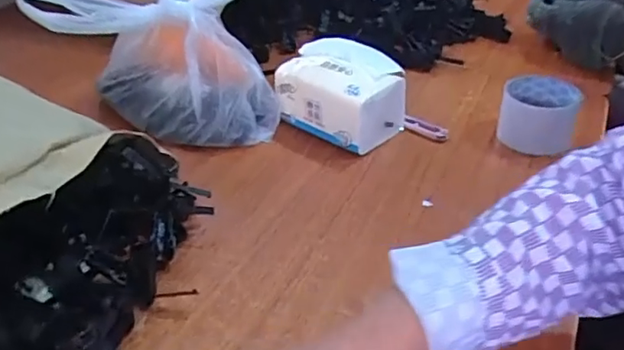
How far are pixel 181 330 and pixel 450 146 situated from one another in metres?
0.362

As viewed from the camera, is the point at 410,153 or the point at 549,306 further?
the point at 410,153

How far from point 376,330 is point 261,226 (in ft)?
0.815

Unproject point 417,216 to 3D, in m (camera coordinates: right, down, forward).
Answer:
(0.104, 0.041, 0.546)

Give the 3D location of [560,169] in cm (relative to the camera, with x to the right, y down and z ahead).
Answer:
(15.8, -0.4, 34.8)

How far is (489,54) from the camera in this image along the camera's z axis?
82.3 centimetres

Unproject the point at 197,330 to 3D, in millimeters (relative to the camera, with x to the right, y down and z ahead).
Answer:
(-86, 119, 436)

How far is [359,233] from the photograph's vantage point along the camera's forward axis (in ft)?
1.707

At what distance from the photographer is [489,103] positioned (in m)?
0.707

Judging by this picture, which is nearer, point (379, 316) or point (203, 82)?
point (379, 316)

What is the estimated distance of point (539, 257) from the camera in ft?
1.049

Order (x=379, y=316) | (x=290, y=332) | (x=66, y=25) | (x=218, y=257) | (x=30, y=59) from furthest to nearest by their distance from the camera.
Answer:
(x=30, y=59), (x=66, y=25), (x=218, y=257), (x=290, y=332), (x=379, y=316)

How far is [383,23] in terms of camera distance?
837 mm

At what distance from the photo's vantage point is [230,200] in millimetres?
561

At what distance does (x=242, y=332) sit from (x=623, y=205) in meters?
0.282

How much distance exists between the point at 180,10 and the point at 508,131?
38.5 cm

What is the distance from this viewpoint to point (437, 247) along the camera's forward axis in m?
0.336

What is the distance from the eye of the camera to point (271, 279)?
0.479 metres

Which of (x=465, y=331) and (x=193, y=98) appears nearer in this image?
(x=465, y=331)

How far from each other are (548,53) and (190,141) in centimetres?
55.8

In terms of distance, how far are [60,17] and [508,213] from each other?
516 mm

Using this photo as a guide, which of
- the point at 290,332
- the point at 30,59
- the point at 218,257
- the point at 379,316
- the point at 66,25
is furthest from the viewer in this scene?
the point at 30,59

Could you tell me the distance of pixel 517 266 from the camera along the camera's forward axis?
0.316 meters
